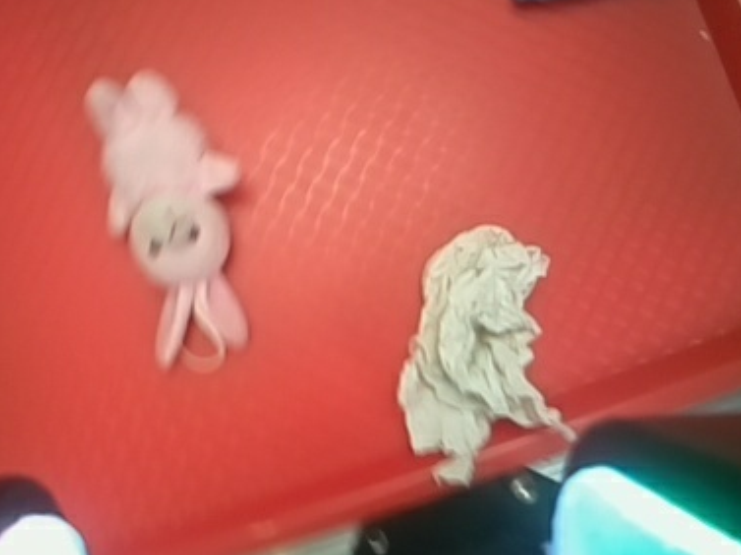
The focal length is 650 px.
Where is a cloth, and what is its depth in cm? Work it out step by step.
Location: (462, 380)
Edges: (459, 236), (488, 436)
Size in the image = sqrt((488 - 459)**2 + (436 - 236)**2) = 202 px
Physical size ~ 7.8 cm
Distance from the camera = focal length * physical size / size in the image = 650 * 7.8 / 202 = 25.1 cm
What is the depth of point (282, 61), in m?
0.28
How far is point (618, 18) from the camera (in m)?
0.27
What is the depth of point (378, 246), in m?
0.27
